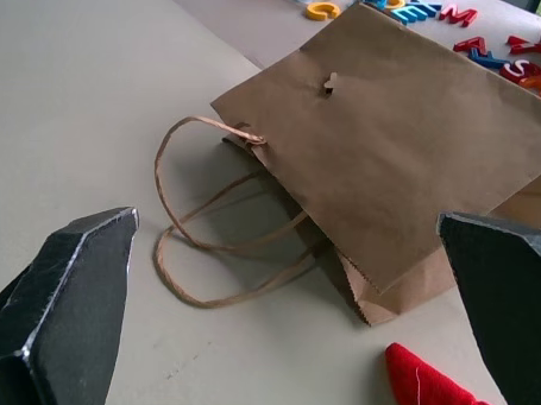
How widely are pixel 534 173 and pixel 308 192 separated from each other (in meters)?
0.123

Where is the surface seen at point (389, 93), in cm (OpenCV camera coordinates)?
(7.8, -7.2, 30.5)

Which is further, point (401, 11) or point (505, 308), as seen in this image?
point (401, 11)

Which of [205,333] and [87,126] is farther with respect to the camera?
[87,126]

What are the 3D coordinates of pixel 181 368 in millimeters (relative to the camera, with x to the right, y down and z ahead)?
(-46, 86, 246)

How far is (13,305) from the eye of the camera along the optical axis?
6.3cm

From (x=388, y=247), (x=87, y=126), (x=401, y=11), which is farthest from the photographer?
(x=401, y=11)

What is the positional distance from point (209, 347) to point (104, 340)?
7.22 inches

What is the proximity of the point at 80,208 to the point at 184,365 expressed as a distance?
13.8 cm

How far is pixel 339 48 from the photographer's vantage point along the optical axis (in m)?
0.344

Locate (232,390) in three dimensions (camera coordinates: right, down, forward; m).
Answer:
(-0.019, 0.093, 0.239)

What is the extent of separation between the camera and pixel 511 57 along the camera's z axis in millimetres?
530

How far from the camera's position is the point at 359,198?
0.908ft

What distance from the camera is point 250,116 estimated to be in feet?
1.119

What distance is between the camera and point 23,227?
1.006 feet

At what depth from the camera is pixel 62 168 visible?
0.347 metres

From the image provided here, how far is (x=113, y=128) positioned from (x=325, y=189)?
0.195 metres

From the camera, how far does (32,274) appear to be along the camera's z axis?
2.70 inches

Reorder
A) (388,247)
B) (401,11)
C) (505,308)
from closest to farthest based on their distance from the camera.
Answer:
(505,308) < (388,247) < (401,11)

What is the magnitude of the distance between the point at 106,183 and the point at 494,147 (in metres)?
0.255

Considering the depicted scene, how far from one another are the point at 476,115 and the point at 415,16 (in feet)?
1.223

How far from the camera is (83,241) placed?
76 mm

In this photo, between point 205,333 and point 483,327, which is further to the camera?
point 205,333
